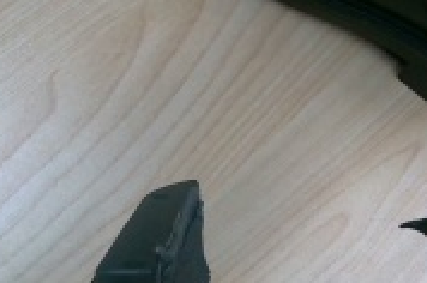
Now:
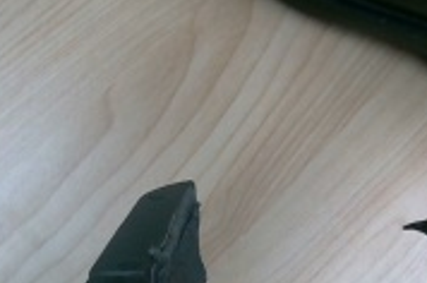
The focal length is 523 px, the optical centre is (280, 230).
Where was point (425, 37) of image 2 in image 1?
[374, 28]
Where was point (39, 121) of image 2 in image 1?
out of view
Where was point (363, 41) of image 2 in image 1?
[319, 31]
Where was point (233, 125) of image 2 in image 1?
[178, 113]
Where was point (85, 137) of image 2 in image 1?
[27, 120]
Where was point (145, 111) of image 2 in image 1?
[89, 96]
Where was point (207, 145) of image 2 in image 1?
[150, 132]
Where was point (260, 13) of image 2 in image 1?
out of view
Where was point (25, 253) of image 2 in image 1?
out of view
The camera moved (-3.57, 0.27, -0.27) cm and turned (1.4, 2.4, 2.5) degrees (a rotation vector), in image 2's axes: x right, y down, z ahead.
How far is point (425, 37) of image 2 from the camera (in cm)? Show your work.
Match in image 1: (374, 28)
Lens distortion: small
Without the rotation = (374, 28) rotated by (-1.4, -2.4, -2.5) degrees = (342, 40)
Disparity in x = 342 − 425 = -83 px
Pixels from centre = 342 − 280 = 62 px
Depth = (focal length × move right − pixels from centre × move ahead) ÷ disparity = (523 × (-3.57) − 62 × (-0.27)) ÷ (-83) = (-1867.11 − (-16.74)) ÷ (-83) = -1850.37 ÷ (-83) = 22.3 cm
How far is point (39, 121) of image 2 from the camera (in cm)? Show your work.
Match in image 1: out of view, so can't triangulate
Depth ≈ 21.6 cm
